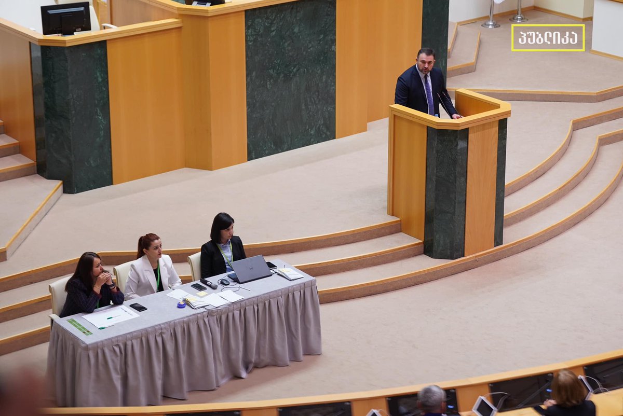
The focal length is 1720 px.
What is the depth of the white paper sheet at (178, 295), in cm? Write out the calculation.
Opposite edges: (166, 294), (190, 294)
Actual size ≈ 15.6 cm
Size in the image = 190 − 166 = 24 px
Depth = focal length × actual size ÷ size in the image = 1720 × 15.6 ÷ 24 = 1118.0 cm
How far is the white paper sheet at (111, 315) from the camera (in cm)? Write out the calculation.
Opposite edges: (83, 317), (139, 315)
Actual size ≈ 33.2 cm
Size in the image = √((139 − 83)² + (317 − 315)²) = 56 px
Depth = focal length × actual size ÷ size in the image = 1720 × 33.2 ÷ 56 = 1019.7 cm
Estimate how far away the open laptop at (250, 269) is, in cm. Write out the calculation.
Opposite edges: (228, 275), (267, 264)
Actual size ≈ 27.1 cm
Size in the image = √((267 − 228)² + (275 − 264)²) = 41 px
Depth = focal length × actual size ÷ size in the image = 1720 × 27.1 ÷ 41 = 1136.9 cm
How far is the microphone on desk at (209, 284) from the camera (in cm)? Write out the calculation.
Opposite edges: (199, 279), (217, 287)
Actual size ≈ 12.6 cm
Size in the image = √((217 − 199)² + (287 − 279)²) = 20 px
Depth = focal length × actual size ÷ size in the image = 1720 × 12.6 ÷ 20 = 1083.6 cm
